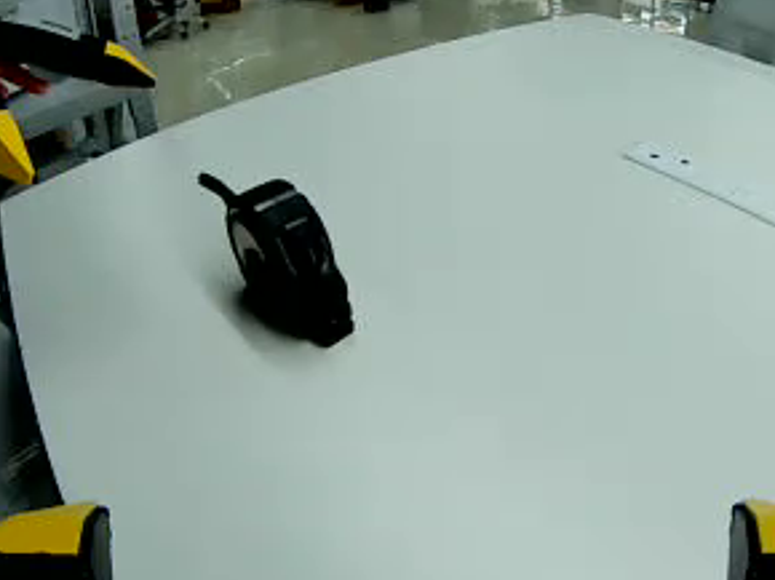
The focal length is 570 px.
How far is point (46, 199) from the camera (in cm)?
53.3
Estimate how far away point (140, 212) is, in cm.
50.0
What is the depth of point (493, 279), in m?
0.41
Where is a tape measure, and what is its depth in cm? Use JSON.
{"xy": [289, 255], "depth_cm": 34.2}
